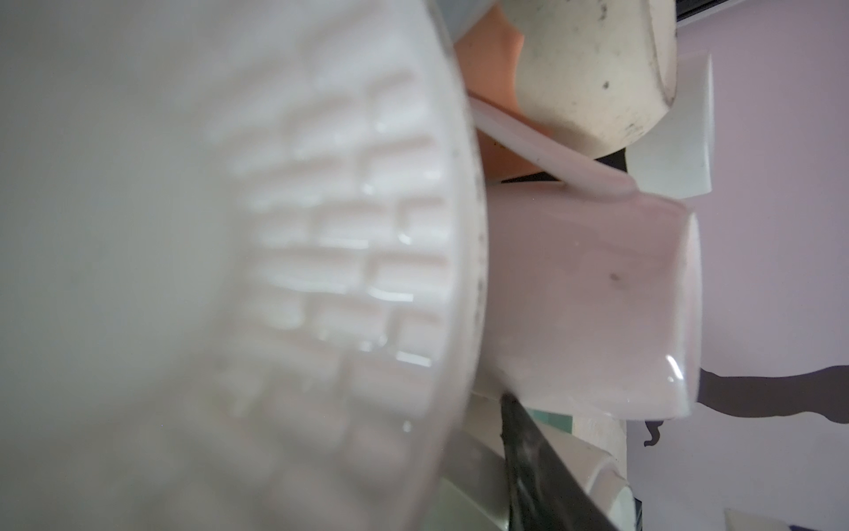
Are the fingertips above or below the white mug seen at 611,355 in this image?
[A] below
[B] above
A
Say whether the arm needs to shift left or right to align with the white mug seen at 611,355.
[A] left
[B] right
B
